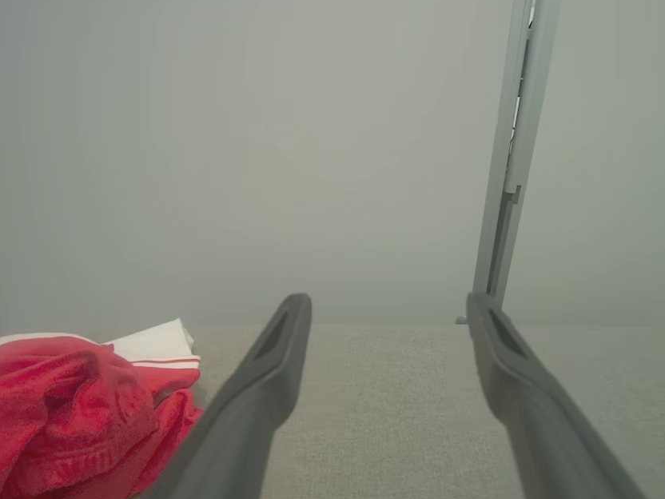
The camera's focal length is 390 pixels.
Under 13 inches from the camera, the spot at pixel x=291, y=18?
no
The spot at pixel x=92, y=50 from the spot at pixel x=122, y=257, distance in inches?
12.8
How far from the spot at pixel x=625, y=300 is the spot at pixel x=526, y=136 in inches?
16.0
Would you say the spot at pixel x=92, y=50 sits under 16 inches away from the camera?
no
Depth reading at the spot at pixel x=418, y=7 in inches?
23.5
